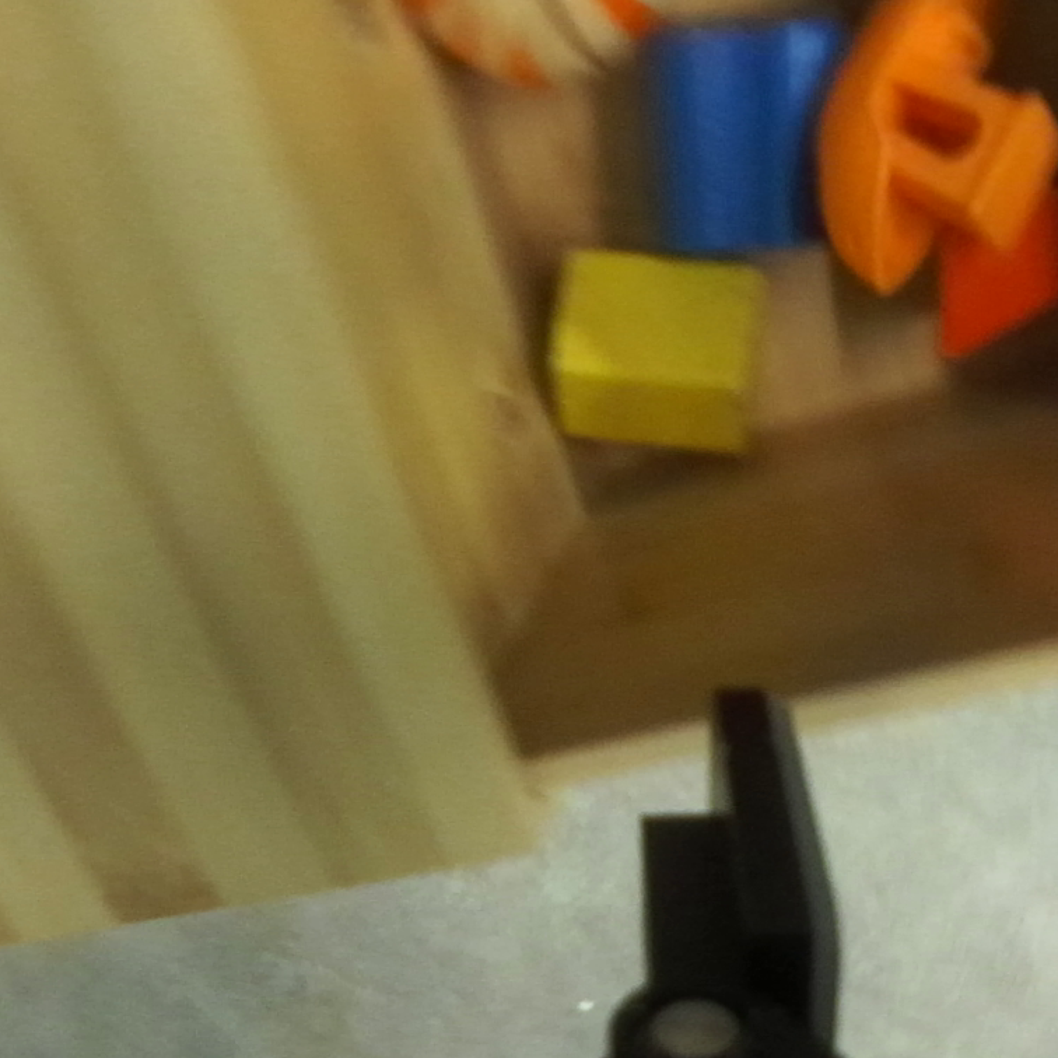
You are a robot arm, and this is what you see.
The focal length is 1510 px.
I'm curious how wide the yellow block at [655, 353] is. Answer in inches. Digits only.
1.7
Find the depth of the red-orange triangle. Answer in inches. Digits only.
11.7
Let me know the depth of the yellow block at [655, 353]. Answer in inches. Digits only.
11.9
